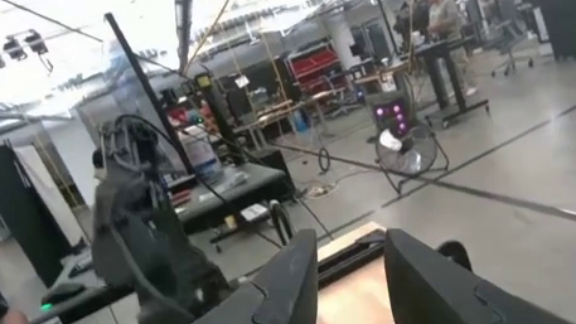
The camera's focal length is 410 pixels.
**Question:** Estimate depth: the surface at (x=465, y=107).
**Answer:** The surface at (x=465, y=107) sits about 175.4 in away.

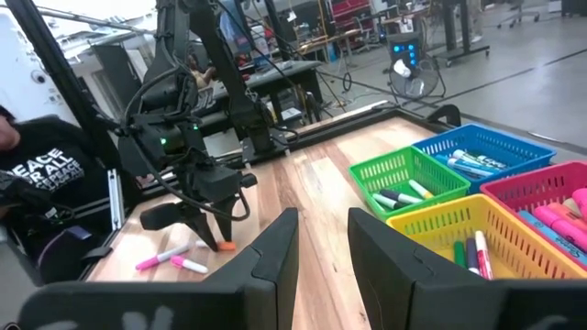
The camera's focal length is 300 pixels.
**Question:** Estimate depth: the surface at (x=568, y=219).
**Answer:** The surface at (x=568, y=219) sits about 12.0 in away.

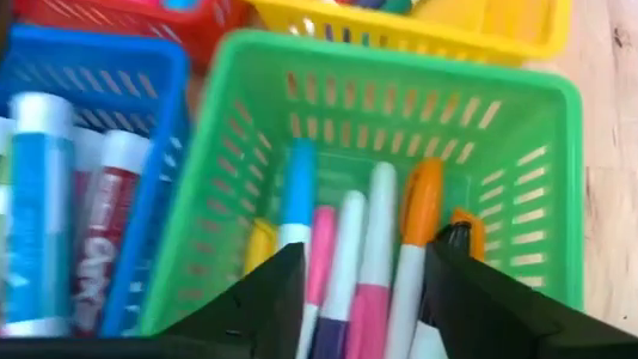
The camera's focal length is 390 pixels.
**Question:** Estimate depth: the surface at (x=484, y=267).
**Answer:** The surface at (x=484, y=267) sits about 3.4 in away.

